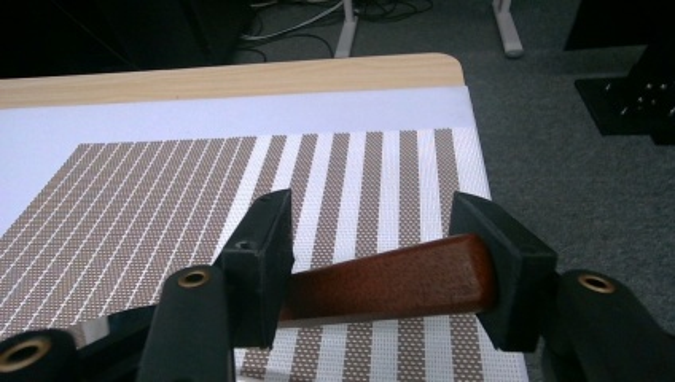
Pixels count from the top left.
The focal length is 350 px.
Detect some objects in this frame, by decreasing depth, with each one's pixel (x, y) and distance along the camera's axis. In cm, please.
- white table leg: [343, 50], 161.8 cm
- white table leg: [511, 42], 151.8 cm
- black metal stand base: [615, 107], 122.9 cm
- striped woven placemat: [104, 236], 21.4 cm

